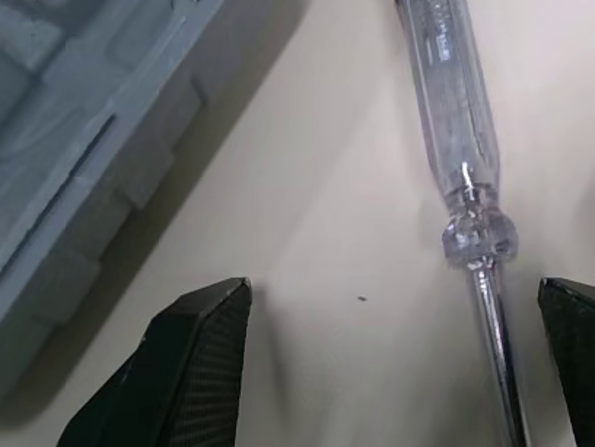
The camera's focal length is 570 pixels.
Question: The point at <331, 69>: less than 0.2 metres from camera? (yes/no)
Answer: Yes

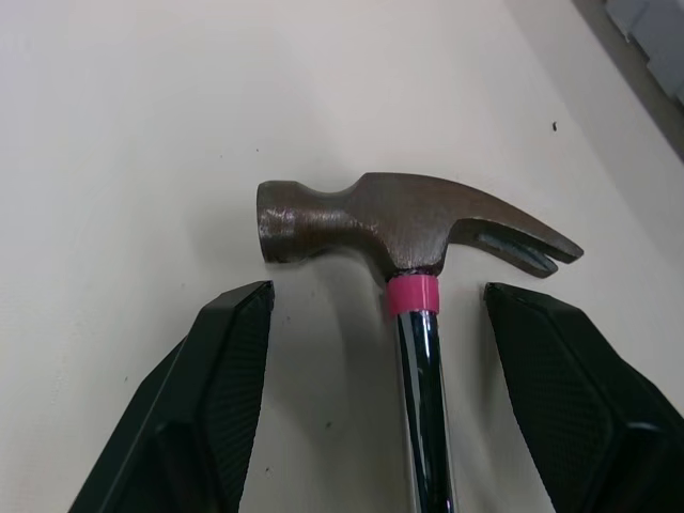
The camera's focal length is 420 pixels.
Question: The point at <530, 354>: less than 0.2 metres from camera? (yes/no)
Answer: Yes

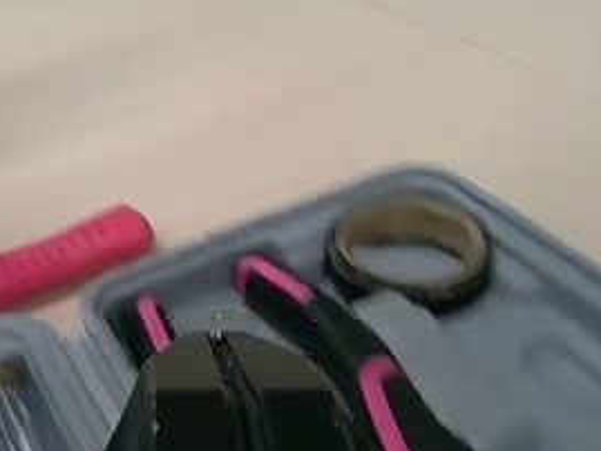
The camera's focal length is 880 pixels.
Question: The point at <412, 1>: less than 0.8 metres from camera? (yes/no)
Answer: Yes

